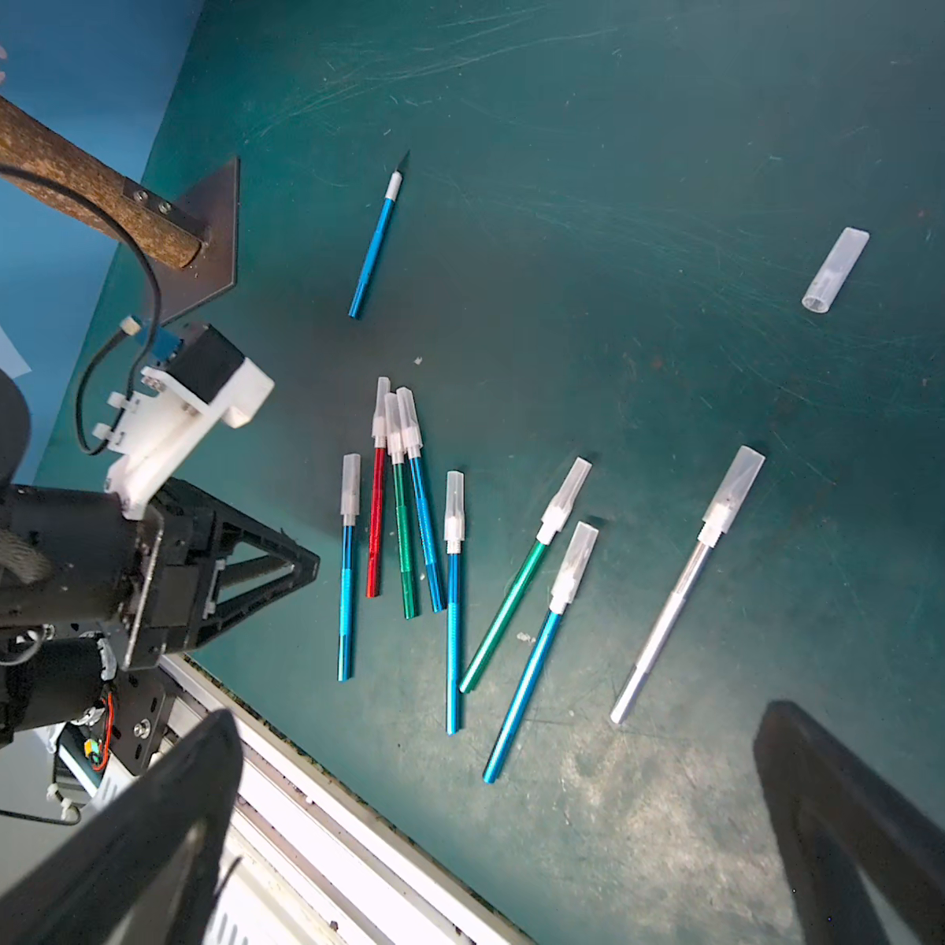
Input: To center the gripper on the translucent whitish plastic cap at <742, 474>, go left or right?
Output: Right
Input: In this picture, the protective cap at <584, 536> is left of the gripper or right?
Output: Right
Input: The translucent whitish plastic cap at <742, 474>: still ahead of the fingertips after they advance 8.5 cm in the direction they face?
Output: Yes
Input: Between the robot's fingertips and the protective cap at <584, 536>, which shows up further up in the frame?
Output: The protective cap at <584, 536>
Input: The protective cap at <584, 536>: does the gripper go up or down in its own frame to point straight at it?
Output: Down
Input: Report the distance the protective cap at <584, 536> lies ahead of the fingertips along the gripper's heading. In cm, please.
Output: 17.9 cm
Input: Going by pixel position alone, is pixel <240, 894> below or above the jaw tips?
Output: Below
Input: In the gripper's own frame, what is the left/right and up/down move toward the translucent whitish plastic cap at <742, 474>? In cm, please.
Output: 12.5 cm right; 4.3 cm down
